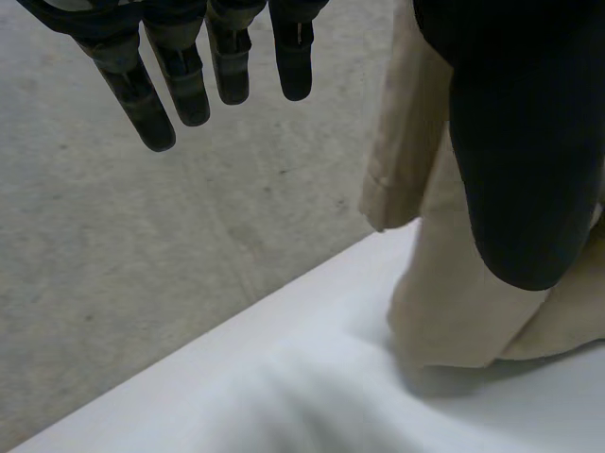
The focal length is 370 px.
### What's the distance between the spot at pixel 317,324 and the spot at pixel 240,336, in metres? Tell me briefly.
Estimated: 0.122 m.

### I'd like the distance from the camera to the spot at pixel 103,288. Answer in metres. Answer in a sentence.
The spot at pixel 103,288 sits about 0.499 m away.

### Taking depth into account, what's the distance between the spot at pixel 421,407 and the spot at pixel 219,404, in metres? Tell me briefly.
~0.181 m

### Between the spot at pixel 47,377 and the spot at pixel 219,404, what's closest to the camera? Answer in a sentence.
That's the spot at pixel 219,404.

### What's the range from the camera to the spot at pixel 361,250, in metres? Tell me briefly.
Roughly 0.590 m.

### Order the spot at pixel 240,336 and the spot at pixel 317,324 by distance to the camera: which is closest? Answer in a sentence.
The spot at pixel 317,324 is nearer.

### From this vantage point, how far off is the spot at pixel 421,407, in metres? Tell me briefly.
About 0.211 m.

